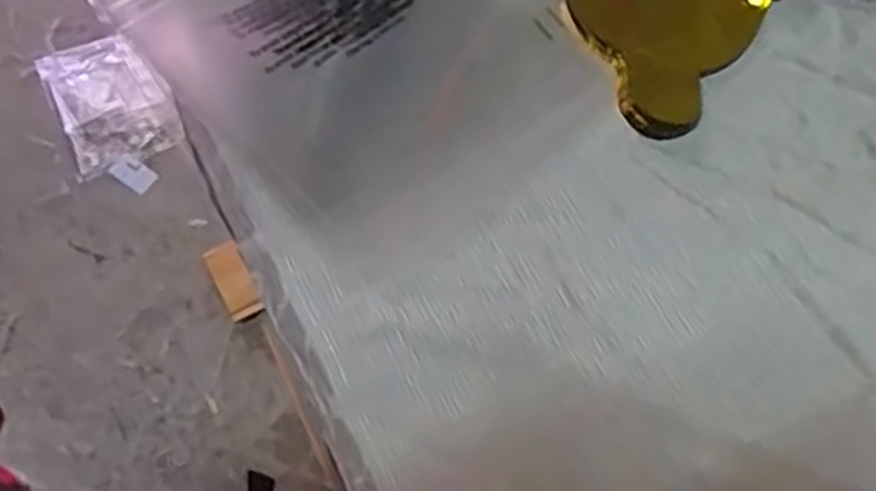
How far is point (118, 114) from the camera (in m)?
1.339
